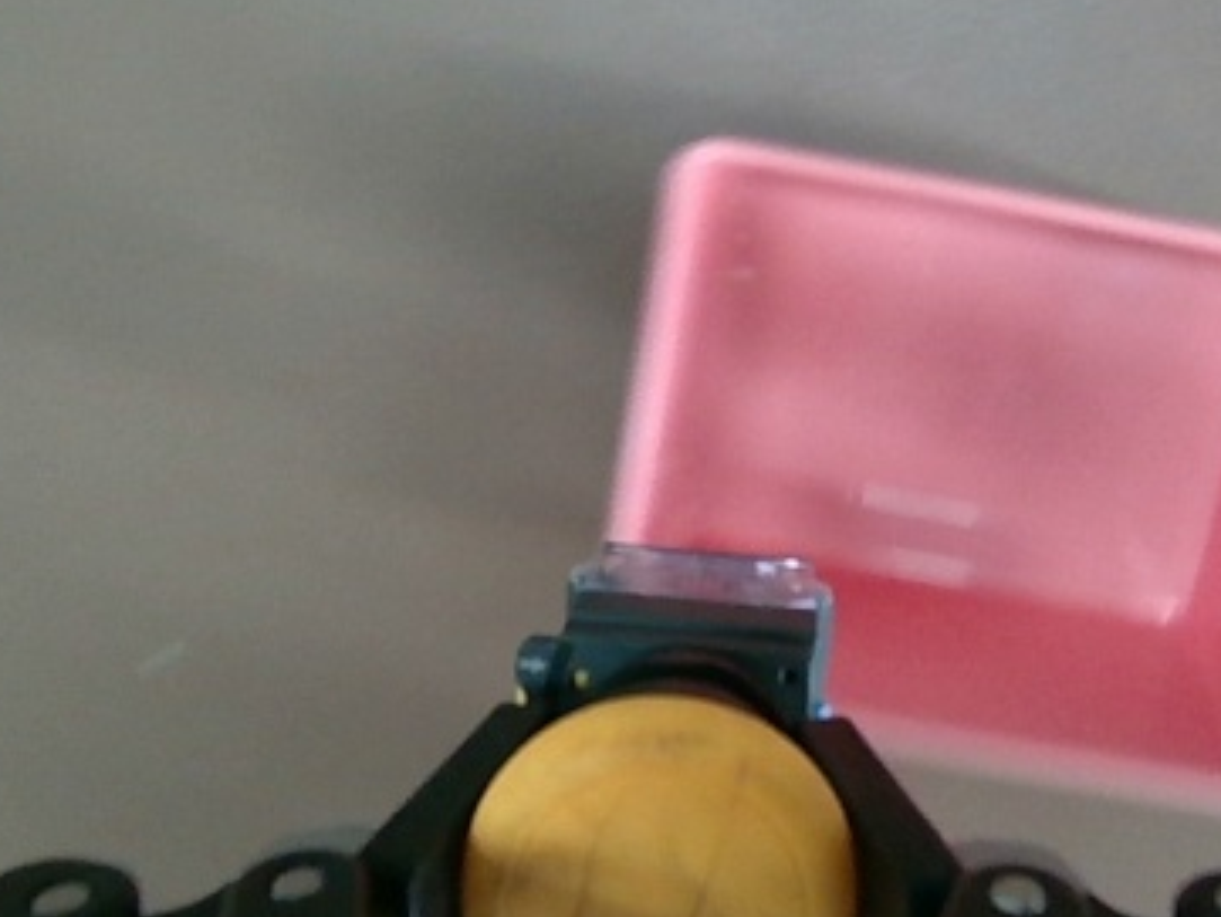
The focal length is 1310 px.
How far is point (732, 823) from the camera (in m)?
0.12
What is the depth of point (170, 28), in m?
0.30
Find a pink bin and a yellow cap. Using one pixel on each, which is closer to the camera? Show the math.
Pink bin: pixel (1080, 451), depth: about 31.0 cm
Yellow cap: pixel (661, 891), depth: about 12.1 cm
Depths: 12.1 < 31.0
Closer: yellow cap
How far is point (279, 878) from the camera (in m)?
0.11
